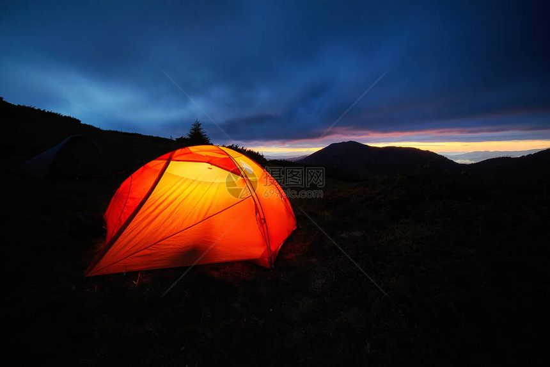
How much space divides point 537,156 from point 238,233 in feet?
48.0

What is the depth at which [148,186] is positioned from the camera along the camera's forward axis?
485cm

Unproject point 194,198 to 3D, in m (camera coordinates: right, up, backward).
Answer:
(-1.92, -0.36, -4.49)

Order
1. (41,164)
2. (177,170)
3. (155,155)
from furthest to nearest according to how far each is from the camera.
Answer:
(155,155), (41,164), (177,170)

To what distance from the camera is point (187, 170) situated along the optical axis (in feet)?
15.7

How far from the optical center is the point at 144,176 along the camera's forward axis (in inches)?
202

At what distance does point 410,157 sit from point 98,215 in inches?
2393

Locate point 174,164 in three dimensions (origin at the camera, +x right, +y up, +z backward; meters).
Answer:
(-2.56, 0.49, -4.81)

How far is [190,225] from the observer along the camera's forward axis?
167 inches

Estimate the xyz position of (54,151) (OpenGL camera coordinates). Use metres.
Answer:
(-10.70, 1.55, -9.20)

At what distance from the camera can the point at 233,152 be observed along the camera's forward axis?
5.38 m

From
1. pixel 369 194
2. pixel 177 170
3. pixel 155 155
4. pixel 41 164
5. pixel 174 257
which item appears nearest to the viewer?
pixel 174 257

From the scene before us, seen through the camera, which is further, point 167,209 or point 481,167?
point 481,167

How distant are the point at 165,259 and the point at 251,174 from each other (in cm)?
274

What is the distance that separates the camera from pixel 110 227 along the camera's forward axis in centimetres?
505

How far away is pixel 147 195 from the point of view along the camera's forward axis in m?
4.30

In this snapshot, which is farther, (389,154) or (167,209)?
(389,154)

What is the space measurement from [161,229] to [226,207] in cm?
144

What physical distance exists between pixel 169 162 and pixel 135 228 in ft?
5.53

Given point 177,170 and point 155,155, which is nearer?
point 177,170

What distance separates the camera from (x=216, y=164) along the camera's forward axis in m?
4.86

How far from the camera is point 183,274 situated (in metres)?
4.04

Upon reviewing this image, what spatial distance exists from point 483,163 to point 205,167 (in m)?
16.6
